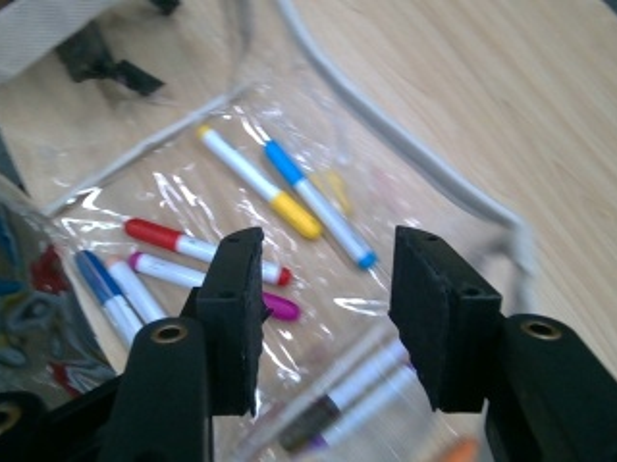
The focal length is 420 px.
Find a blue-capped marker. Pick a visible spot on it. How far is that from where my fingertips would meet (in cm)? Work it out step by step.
Where the fingertips would meet: pixel (325, 255), depth ≈ 11.2 cm
Blue-capped marker: pixel (357, 247), depth ≈ 32.7 cm
Ahead = object depth - fingertip depth = 32.7 - 11.2 = 21.5 cm
Right of the fingertips ≈ 4.2 cm
Down from the fingertips ≈ 0.6 cm
Distance = sqrt(ahead^2 + right^2 + down^2) = sqrt(21.5^2 + 4.2^2 + 0.6^2) = 21.9 cm
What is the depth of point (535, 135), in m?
0.390
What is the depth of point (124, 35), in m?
0.397
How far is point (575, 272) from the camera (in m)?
0.350
